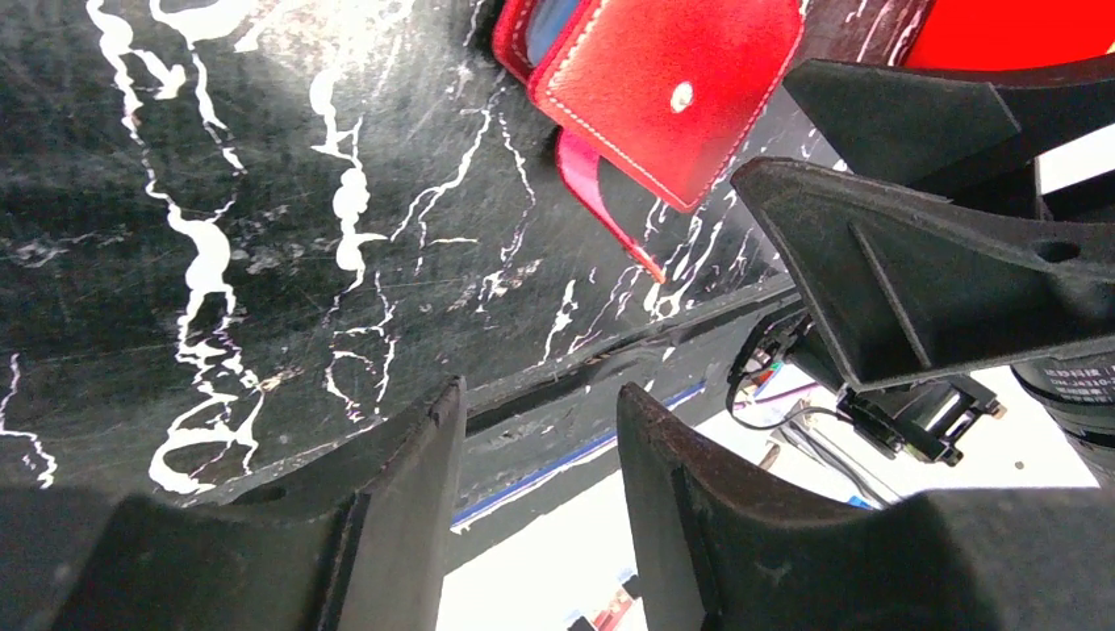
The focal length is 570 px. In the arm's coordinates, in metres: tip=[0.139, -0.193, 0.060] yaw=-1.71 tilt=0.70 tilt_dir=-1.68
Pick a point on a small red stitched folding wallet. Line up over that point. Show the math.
Small red stitched folding wallet: at (656, 75)
Spot straight below the gripper: (436, 285)
Gap right in the image ≈ 0.062 m
Gap up in the image ≈ 0.055 m
Image right, in the arm's axes = (cos(yaw), sin(yaw)) = (cos(-1.71), sin(-1.71)) = (-0.139, -0.990)
Image up, in the arm's axes = (-sin(yaw), cos(yaw)) = (0.990, -0.139)
Move = gap right × image right + gap up × image up = 0.062 × (-0.139, -0.990) + 0.055 × (0.990, -0.139) = (0.046, -0.069) m
Target = tip + move = (0.139, -0.193) + (0.046, -0.069) = (0.185, -0.262) m
Length of the move = √(0.046² + (-0.069)²) = 0.083 m
Lined up before moving (within 0.02 m)? 0.083 ≥ 0.02, so no
